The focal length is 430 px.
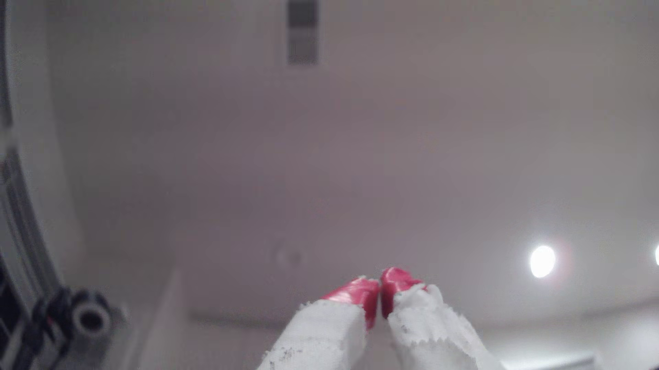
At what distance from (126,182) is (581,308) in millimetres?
1118

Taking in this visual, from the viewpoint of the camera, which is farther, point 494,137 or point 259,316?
point 259,316

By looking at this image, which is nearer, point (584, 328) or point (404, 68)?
point (404, 68)

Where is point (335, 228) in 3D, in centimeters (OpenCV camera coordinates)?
(-2.0, 6.6, 80.3)

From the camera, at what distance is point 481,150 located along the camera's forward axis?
72.3 centimetres

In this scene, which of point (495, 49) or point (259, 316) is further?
point (259, 316)

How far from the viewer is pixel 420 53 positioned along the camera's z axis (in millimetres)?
649

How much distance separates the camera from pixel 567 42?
61.9cm

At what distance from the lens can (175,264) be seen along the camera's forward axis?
86.2 cm

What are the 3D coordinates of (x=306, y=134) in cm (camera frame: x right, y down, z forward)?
(-6.8, -10.1, 72.2)

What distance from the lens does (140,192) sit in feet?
2.57

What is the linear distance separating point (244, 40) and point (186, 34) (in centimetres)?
10.9

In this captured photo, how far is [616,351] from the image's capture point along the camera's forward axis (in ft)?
2.47

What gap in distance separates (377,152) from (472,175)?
0.588 ft

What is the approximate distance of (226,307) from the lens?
906 mm

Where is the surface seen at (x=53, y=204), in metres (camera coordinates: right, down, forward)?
(-0.710, 0.025, 0.787)

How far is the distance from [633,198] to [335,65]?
71.7 cm

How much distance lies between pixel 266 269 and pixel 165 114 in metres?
0.38

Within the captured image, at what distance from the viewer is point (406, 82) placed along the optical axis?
0.67 metres

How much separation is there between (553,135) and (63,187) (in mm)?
1054

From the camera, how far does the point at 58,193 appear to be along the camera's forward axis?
778 mm
